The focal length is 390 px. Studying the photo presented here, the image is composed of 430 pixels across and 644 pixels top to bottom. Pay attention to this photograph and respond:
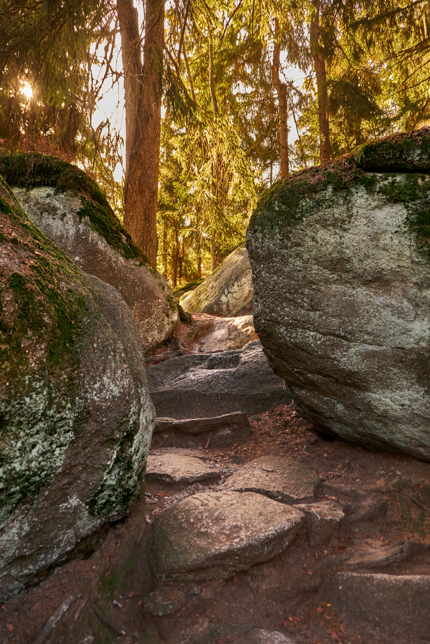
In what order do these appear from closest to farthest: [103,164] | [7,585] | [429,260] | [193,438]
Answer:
[7,585] → [429,260] → [193,438] → [103,164]

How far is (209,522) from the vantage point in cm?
268

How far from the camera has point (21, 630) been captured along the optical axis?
2.07m

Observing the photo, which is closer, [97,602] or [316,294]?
[97,602]

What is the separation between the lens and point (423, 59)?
29.6 feet

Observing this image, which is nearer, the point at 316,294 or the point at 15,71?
the point at 316,294

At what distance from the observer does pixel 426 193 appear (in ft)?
10.2

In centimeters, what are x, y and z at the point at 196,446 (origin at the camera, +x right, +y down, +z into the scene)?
(-21, 136, 427)

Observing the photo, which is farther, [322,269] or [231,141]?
[231,141]

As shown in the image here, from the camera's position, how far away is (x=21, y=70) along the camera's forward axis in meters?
6.70

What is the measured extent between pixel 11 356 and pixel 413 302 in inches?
114

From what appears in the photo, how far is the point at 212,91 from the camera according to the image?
848 cm

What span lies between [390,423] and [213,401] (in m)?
2.21

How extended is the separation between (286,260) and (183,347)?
12.7 feet

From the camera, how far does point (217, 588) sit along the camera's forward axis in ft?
7.84

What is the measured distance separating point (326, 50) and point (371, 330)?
6871mm

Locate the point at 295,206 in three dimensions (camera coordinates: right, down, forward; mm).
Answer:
(722, -1044, 3518)

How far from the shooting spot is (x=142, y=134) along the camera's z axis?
850 centimetres

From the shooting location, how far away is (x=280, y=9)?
7.79 meters

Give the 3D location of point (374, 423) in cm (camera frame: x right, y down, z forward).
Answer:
(140, 89, 343)

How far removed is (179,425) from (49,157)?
16.7 ft

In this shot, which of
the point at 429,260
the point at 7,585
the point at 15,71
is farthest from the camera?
the point at 15,71

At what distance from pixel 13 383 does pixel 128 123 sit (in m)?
8.01
